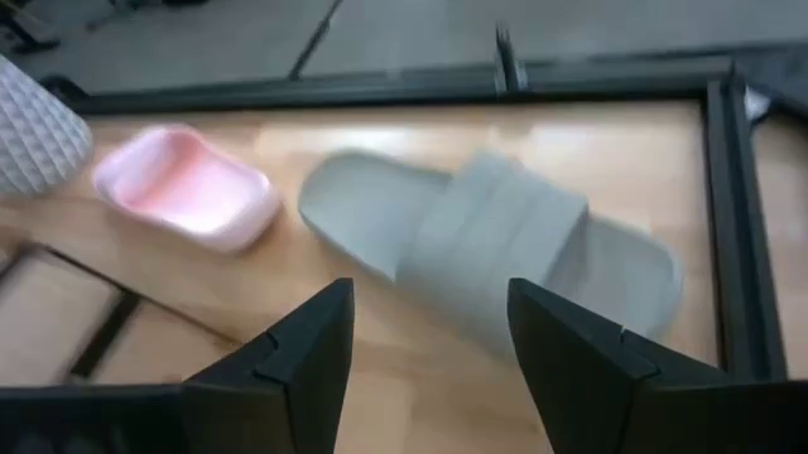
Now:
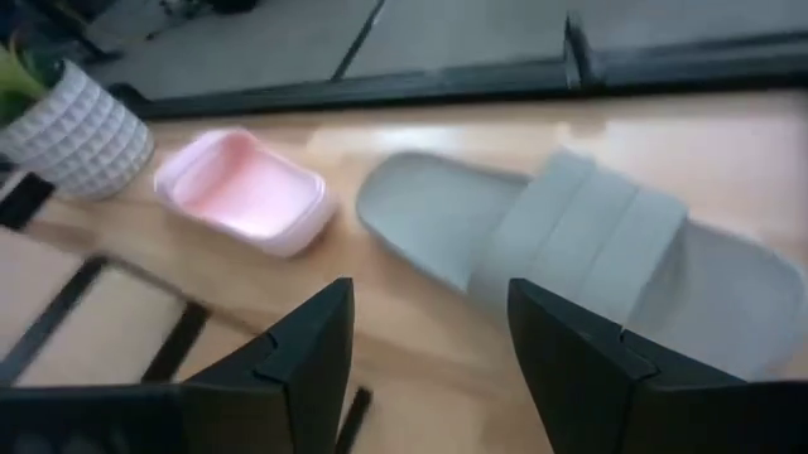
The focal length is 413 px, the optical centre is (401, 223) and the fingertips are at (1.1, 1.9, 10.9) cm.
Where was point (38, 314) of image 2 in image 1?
out of view
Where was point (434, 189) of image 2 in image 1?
[372, 187]
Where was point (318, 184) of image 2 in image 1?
[263, 182]
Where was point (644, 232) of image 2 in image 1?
[549, 224]
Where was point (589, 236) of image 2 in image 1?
[503, 228]
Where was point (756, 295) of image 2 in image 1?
[640, 276]
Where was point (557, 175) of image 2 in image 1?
[476, 175]
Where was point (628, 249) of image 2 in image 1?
[535, 239]
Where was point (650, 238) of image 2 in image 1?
[554, 229]
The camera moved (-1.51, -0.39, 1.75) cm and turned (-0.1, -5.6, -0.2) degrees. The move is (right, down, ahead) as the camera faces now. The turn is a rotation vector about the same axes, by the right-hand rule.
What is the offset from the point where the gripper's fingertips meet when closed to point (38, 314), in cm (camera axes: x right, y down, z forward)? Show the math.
Match in image 1: out of view, so can't triangulate
Depth by eye ≈ 16.3 cm
Right of the camera ≈ -14.5 cm
Down from the camera ≈ 3.7 cm
From the fingertips = (right, down, depth) - fingertips = (-14.5, 3.7, 16.3) - (1.1, 1.9, 10.9) = (-15.6, 1.8, 5.4) cm
Between the fingers? no
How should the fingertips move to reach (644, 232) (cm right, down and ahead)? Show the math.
Match in image 1: (549, 224)
Lens distortion: small
Without the rotation = (549, 224) rotated by (0.1, 5.6, 0.2) degrees = (596, 224)
Parallax in x = 596 - 644 = -48 px
Pixels from centre = 596 - 401 = 195 px
Depth = (focal length × move right - pixels from centre × move ahead) / parallax = (413 × (-1.51) - 195 × 1.75) / (-48) = (-623.63 - 341.25) / (-48) = -964.88 / (-48) = 20.1 cm
Right of the camera = (x - centre x) × depth / focal length = (644 - 401) × 20.1 / 413 = 11.8 cm
Down from the camera = (y - centre y) × depth / focal length = (232 - 223) × 20.1 / 413 = 0.4 cm
From the fingertips = (right, down, depth) - fingertips = (11.8, 0.4, 20.1) - (1.1, 1.9, 10.9) = (10.7, -1.5, 9.2) cm
Between the fingers? no
